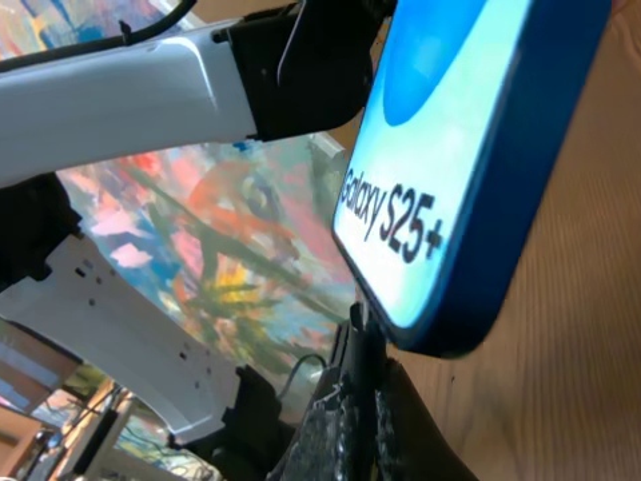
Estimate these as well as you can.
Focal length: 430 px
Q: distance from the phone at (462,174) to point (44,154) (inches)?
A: The straight-line distance between the phone at (462,174) and point (44,154) is 10.2 inches.
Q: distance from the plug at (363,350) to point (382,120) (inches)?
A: The straight-line distance between the plug at (363,350) and point (382,120) is 1.9 inches.
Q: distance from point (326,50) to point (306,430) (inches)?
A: The straight-line distance between point (326,50) and point (306,430) is 7.0 inches.
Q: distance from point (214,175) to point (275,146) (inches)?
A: The straight-line distance between point (214,175) and point (275,146) is 7.0 inches.
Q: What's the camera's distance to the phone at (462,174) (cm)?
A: The phone at (462,174) sits 4.5 centimetres from the camera.
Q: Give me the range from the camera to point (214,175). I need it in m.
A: The distance between the lens and point (214,175) is 0.978 metres.
